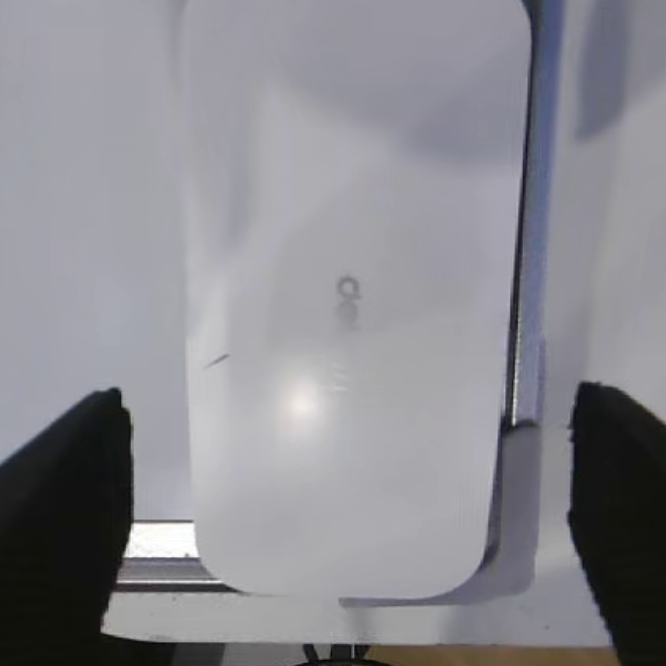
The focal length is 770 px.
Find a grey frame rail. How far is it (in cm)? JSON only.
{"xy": [540, 162], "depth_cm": 16.9}
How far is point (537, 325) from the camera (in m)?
0.174
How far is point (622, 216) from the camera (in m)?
0.179
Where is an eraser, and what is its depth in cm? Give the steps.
Pixel: (350, 263)
Edge pixels: (188, 270), (511, 278)
Size in the image = sqrt((511 - 188)**2 + (278 - 270)**2) = 323 px
Real size ~ 5.8 cm
Distance from the camera = focal length * real size / size in the image = 770 * 5.8 / 323 = 13.8 cm
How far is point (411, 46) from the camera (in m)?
0.132
